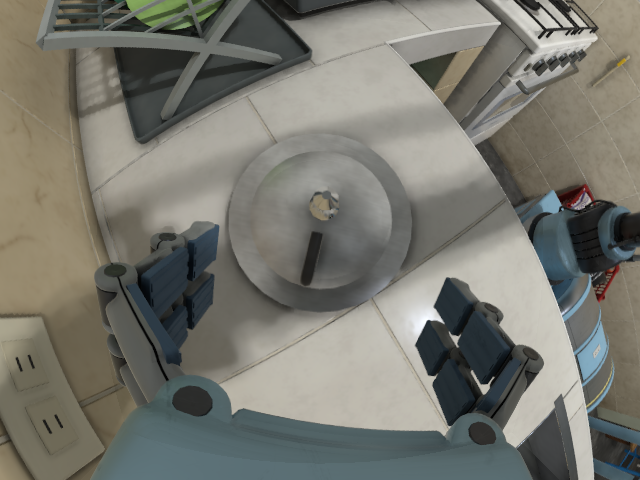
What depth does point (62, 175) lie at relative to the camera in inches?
9.68

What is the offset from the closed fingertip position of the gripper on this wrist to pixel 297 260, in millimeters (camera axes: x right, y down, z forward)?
(-26, -7, 135)

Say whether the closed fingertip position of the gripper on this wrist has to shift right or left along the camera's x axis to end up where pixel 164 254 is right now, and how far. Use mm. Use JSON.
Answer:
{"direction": "left", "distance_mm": 60}

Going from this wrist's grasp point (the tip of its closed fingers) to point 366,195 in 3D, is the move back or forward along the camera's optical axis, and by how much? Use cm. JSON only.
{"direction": "forward", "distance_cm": 15.0}

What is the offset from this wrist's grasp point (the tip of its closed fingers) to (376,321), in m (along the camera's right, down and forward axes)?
(0.058, 0.061, 0.149)

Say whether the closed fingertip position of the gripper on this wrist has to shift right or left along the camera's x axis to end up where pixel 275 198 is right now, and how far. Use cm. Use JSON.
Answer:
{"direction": "left", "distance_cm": 5.0}

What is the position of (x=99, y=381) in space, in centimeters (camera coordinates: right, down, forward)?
(-19.2, 12.3, 17.3)

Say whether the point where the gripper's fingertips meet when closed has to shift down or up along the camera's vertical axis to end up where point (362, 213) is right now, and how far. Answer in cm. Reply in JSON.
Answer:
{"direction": "up", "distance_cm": 5.5}

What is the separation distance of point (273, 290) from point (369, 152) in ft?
0.613

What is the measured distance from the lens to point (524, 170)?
4.028 ft

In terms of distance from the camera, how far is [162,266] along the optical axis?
8.6cm

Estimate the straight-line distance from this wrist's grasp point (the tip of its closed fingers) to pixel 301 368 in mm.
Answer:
177

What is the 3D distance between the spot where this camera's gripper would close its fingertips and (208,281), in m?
0.062

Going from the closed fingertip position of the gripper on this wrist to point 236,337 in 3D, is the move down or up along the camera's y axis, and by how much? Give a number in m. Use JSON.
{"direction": "down", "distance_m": 0.077}

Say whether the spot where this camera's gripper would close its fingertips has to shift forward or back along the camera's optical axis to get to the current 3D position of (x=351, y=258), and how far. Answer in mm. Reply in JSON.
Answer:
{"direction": "forward", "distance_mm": 139}

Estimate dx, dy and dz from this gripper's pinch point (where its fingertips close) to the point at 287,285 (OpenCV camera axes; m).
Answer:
(-0.036, 0.018, 0.137)

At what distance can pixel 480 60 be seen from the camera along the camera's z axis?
22.18 inches

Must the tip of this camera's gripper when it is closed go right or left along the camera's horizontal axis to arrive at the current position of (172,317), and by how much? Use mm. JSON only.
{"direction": "left", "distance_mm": 64}

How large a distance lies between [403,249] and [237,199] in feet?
0.613

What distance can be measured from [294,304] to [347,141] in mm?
191
